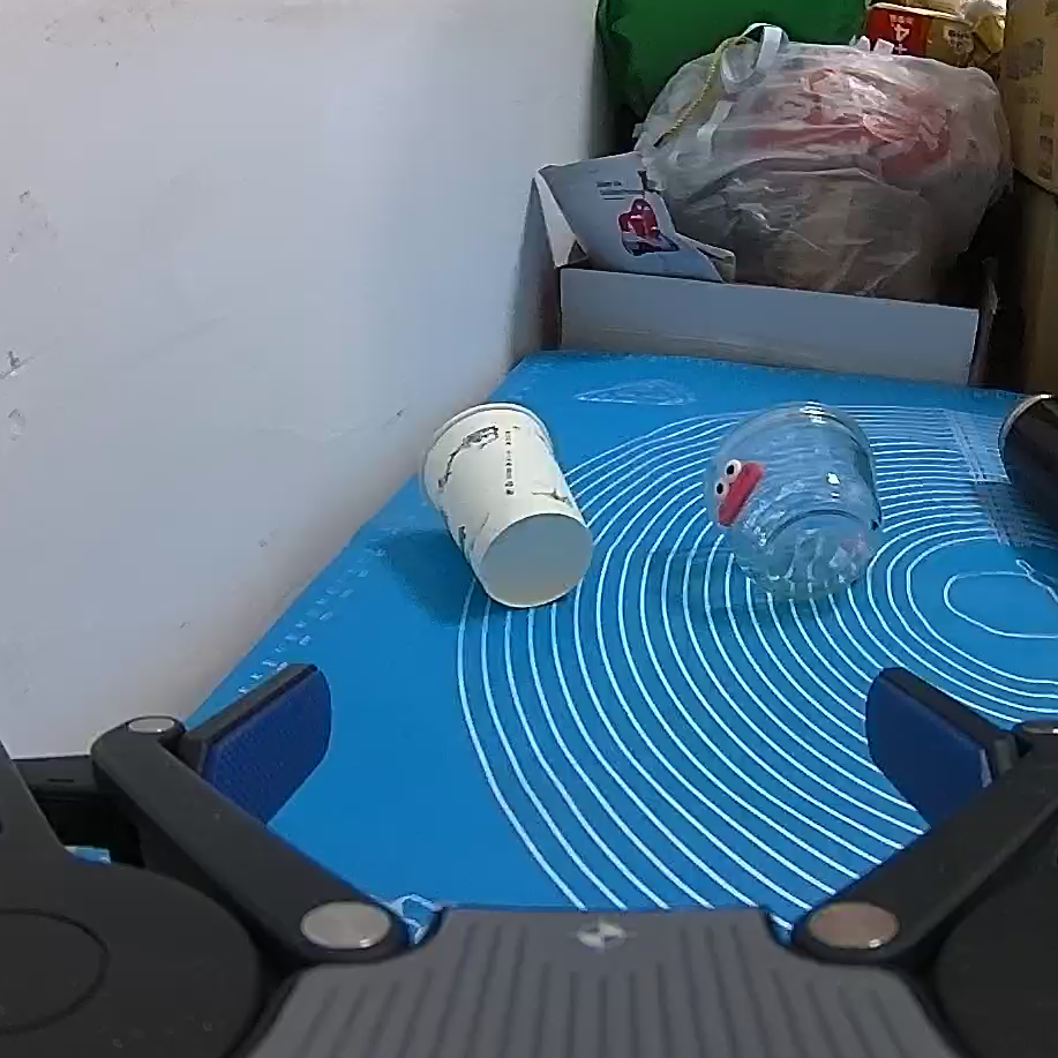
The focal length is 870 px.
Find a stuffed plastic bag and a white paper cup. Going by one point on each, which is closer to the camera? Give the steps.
Stuffed plastic bag: pixel (846, 171), depth ≈ 70.7 cm
White paper cup: pixel (494, 479), depth ≈ 37.1 cm
Depths: 37.1 < 70.7
Answer: white paper cup
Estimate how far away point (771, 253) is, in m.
0.72
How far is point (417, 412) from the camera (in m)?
0.53
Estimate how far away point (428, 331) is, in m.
0.54
